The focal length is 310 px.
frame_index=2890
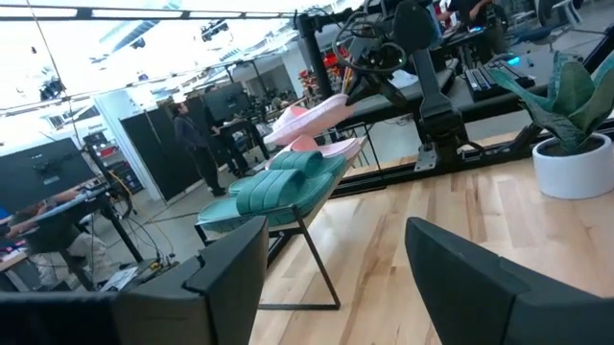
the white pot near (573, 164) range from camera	1.5 ft
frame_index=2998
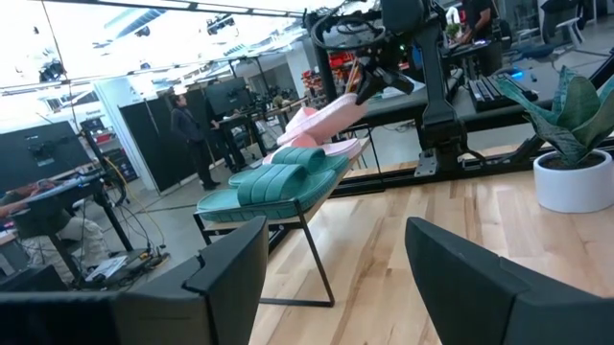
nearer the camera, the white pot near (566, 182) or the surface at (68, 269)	The white pot near (566, 182)
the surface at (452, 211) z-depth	2.0 ft
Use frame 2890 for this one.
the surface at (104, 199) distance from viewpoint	9.5 ft
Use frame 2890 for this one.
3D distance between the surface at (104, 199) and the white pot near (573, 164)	11.1 ft
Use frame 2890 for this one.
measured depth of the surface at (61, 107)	13.1 ft
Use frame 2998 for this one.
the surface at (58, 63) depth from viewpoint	12.7 ft
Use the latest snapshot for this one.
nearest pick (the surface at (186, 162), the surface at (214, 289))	The surface at (214, 289)
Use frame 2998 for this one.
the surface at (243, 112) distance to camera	15.3 ft
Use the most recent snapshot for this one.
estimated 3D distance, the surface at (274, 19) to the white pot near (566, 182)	17.5 ft
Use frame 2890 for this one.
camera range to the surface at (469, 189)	2.1 ft
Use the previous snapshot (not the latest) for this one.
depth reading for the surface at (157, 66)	15.1 ft
